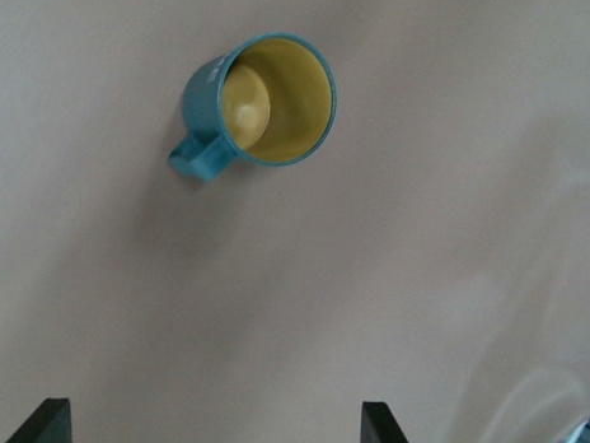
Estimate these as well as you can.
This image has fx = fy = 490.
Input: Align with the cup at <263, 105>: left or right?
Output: right
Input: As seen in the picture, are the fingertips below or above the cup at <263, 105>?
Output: below
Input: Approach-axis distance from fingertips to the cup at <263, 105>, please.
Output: roughly 25 cm
